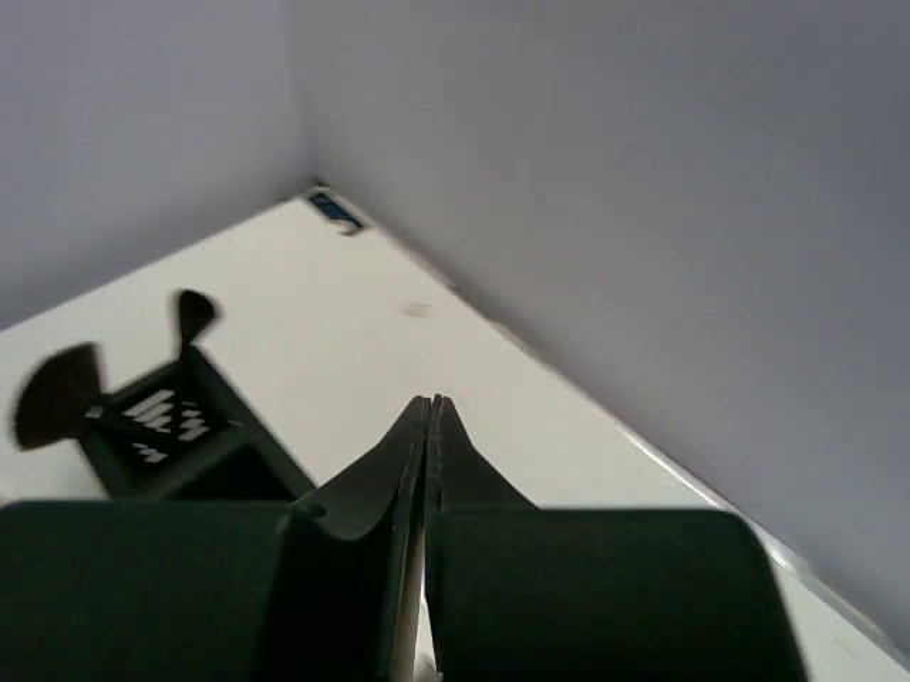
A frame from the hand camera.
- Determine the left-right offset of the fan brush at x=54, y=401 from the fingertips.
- 267 mm to the left.
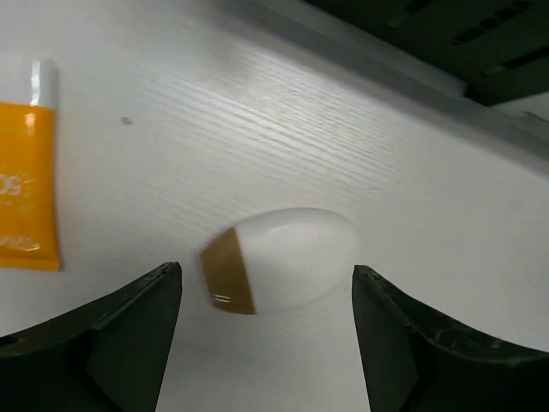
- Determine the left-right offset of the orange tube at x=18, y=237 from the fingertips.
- 138 mm to the left.
